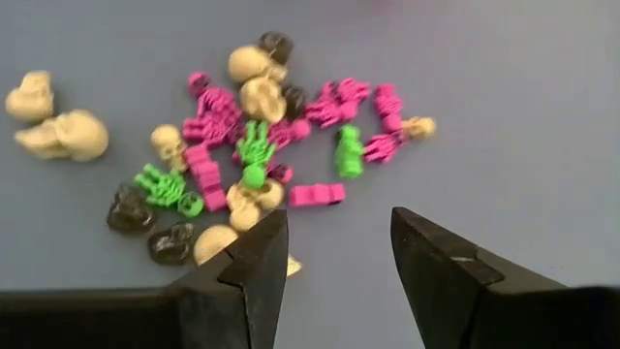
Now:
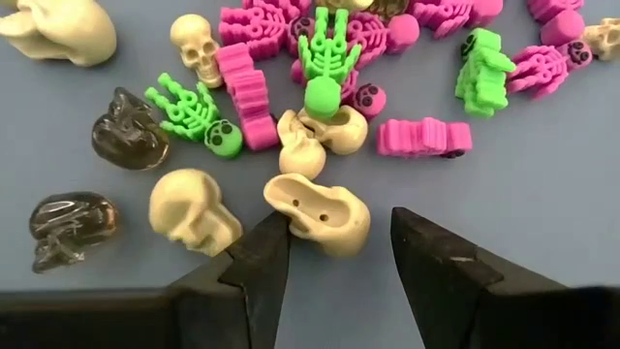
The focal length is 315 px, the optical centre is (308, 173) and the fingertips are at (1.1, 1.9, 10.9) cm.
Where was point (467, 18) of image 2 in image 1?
[337, 120]
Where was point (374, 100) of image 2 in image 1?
[285, 173]
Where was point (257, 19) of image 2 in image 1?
[208, 127]
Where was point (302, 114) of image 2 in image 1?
[241, 186]
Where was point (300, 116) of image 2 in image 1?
[240, 187]
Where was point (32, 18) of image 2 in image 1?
[55, 134]
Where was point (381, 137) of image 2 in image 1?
[290, 196]
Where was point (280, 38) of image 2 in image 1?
[224, 137]
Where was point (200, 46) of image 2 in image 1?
[174, 147]
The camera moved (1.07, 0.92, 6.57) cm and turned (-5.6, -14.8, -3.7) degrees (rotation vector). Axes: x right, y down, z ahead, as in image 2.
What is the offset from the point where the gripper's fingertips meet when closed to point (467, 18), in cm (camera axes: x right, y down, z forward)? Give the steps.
Match in image 1: (337, 120)
Lens distortion: small
Corrected for the turn = (337, 120) rotated by (5.6, 14.8, 3.7) degrees = (430, 88)
Shift in y = 88 - 18 = 70 px
Pixels from centre = 88 - 173 = -85 px
Depth = (focal length * move down - pixels from centre * move ahead) / shift = (315 * 0.92 - (-85) * 6.57) / 70 = (289.8 - (-558.45)) / 70 = 848.25 / 70 = 12.1 cm
Right of the camera = (x - centre x) * depth / focal length = (467 - 308) * 12.1 / 315 = 6.1 cm
Down from the camera = (y - centre y) * depth / focal length = (18 - 173) * 12.1 / 315 = -6.0 cm
From the fingertips = (right, down, depth) - fingertips = (6.1, -6.0, 12.1) - (1.1, 1.9, 10.9) = (5.0, -7.9, 1.2) cm
Is that point where the fingertips would close? no
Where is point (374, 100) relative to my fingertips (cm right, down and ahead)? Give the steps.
Match in image 1: (285, 173)
Lens distortion: small
Corrected for the turn = (285, 173) rotated by (5.6, 14.8, 3.7) degrees = (368, 143)
Shift in y = 143 - 100 = 43 px
Pixels from centre = 143 - 173 = -30 px
Depth = (focal length * move down - pixels from centre * move ahead) / shift = (315 * 0.92 - (-30) * 6.57) / 43 = (289.8 - (-197.1)) / 43 = 486.9 / 43 = 11.3 cm
Right of the camera = (x - centre x) * depth / focal length = (374 - 308) * 11.3 / 315 = 2.4 cm
Down from the camera = (y - centre y) * depth / focal length = (100 - 173) * 11.3 / 315 = -2.6 cm
From the fingertips = (right, down, depth) - fingertips = (2.4, -2.6, 11.3) - (1.1, 1.9, 10.9) = (1.3, -4.5, 0.4) cm
Is that point where the fingertips would close? no
